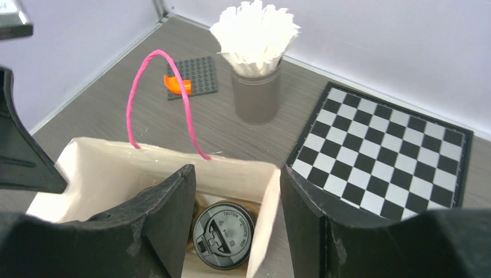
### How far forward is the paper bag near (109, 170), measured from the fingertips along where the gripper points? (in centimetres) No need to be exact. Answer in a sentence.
Looking down the gripper's axis, the fingertips are behind the paper bag near (109, 170) by 9 cm.

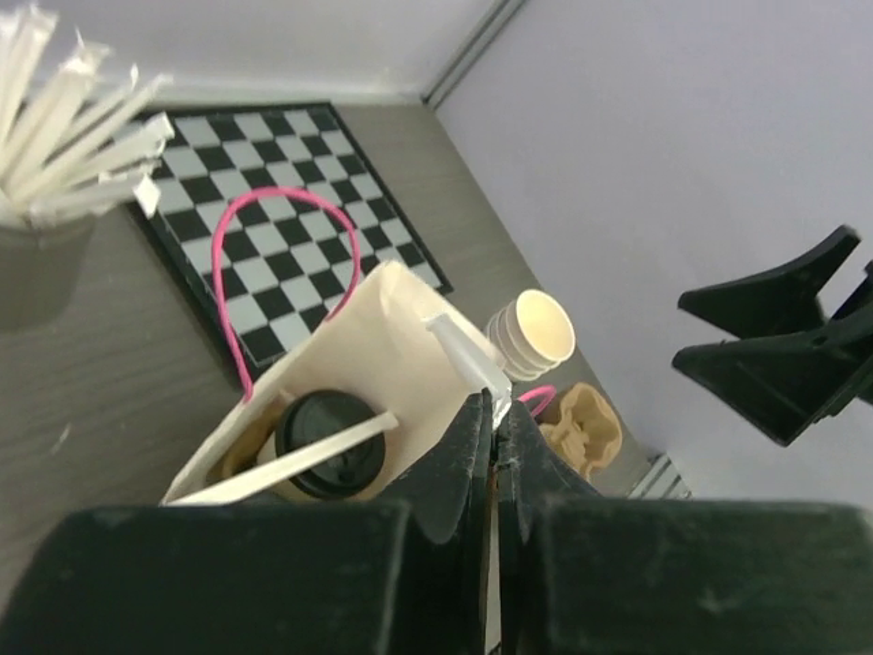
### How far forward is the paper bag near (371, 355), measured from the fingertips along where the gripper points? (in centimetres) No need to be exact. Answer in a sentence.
Looking down the gripper's axis, the fingertips are behind the paper bag near (371, 355) by 19 cm.

